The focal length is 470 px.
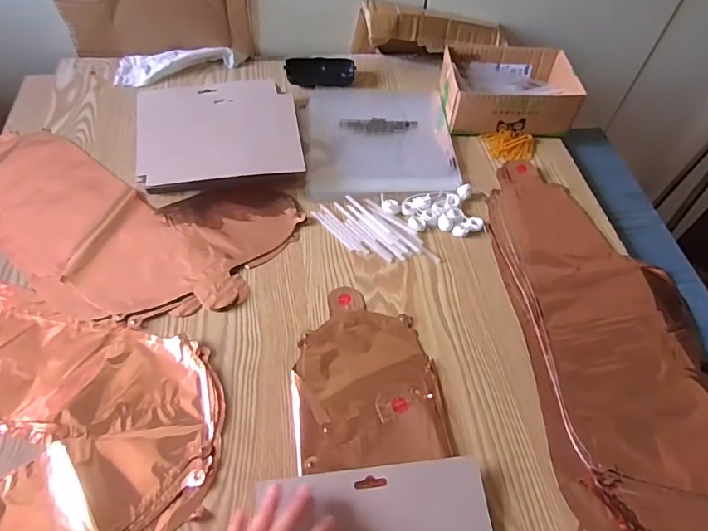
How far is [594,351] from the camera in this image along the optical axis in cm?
49.6

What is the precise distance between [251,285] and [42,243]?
0.258 meters

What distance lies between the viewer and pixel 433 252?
576 millimetres

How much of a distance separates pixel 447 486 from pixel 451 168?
0.416 metres

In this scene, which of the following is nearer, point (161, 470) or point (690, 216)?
point (161, 470)

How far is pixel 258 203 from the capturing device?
607 millimetres

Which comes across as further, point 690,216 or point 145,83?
point 690,216

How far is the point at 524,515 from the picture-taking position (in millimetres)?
413

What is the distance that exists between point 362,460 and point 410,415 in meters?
0.063

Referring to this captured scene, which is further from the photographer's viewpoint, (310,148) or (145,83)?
(145,83)

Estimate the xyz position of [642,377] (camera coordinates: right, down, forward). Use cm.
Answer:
(29.6, 11.4, 48.1)

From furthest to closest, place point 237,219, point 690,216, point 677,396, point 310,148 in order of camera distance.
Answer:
point 690,216
point 310,148
point 237,219
point 677,396

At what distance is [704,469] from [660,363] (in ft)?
0.338

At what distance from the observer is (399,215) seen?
23.68 inches

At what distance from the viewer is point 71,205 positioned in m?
0.593

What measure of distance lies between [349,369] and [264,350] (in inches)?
3.63

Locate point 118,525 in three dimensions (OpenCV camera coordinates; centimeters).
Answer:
(-19.6, 21.7, 39.2)

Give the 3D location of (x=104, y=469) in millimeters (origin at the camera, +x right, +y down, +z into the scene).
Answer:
(-219, 178, 411)

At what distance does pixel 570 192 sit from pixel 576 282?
0.163 metres

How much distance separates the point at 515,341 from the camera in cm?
51.1

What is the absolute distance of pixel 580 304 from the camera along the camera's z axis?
527 mm

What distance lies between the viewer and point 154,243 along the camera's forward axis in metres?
0.564

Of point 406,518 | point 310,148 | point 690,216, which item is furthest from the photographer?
point 690,216
